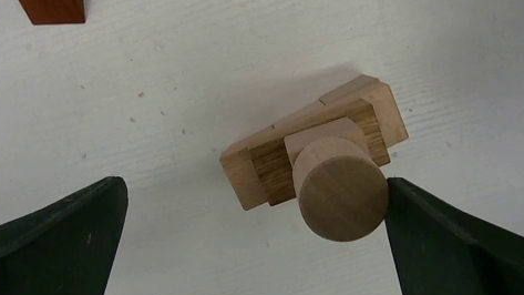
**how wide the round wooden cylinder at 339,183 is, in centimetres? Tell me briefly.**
The real width of the round wooden cylinder at 339,183 is roughly 2.8 cm.

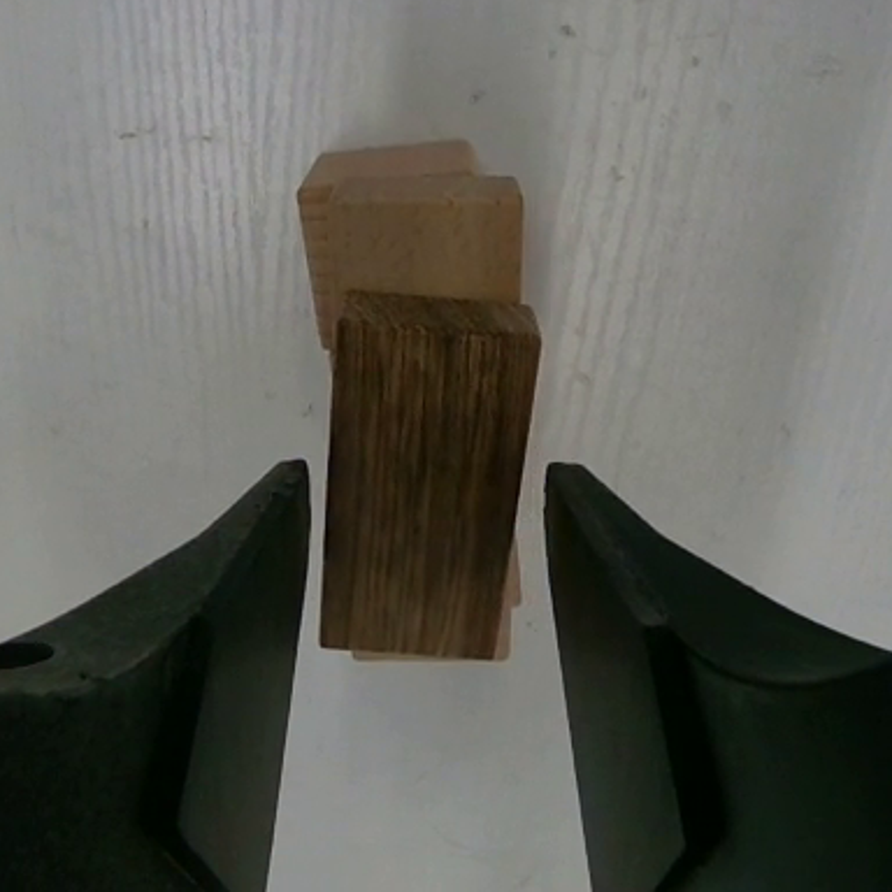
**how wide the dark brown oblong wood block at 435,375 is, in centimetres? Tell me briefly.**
The real width of the dark brown oblong wood block at 435,375 is roughly 2.9 cm.

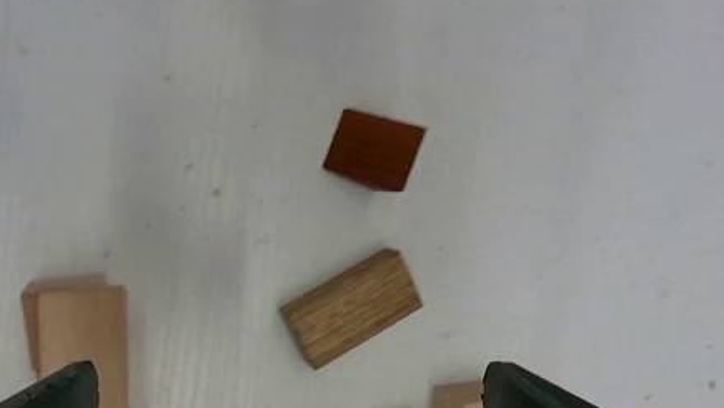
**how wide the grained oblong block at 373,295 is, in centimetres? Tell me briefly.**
The real width of the grained oblong block at 373,295 is roughly 3.2 cm.

